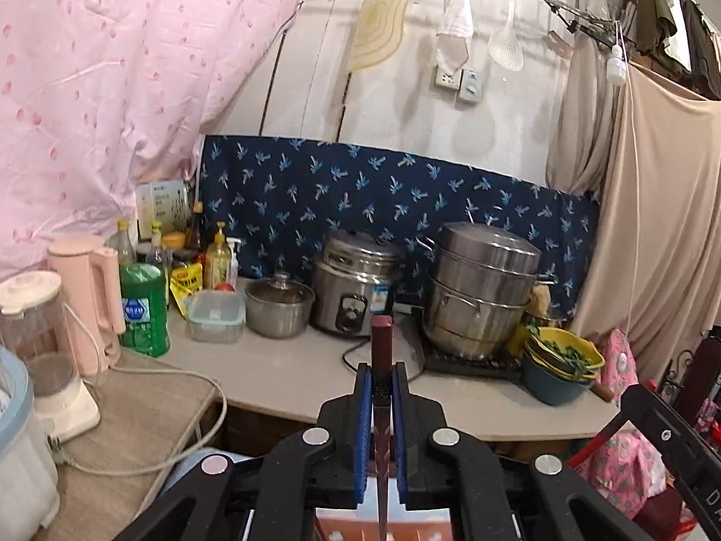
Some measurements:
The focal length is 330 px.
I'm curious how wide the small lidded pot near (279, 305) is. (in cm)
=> approximately 19.1 cm
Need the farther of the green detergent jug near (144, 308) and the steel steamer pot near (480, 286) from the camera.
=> the steel steamer pot
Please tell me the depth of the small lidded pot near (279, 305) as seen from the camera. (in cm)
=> approximately 78.4 cm
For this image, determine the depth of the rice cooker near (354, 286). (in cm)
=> approximately 83.3 cm
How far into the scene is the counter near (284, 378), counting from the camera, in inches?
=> approximately 26.5 in
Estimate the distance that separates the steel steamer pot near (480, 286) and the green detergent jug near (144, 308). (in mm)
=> approximately 742 mm
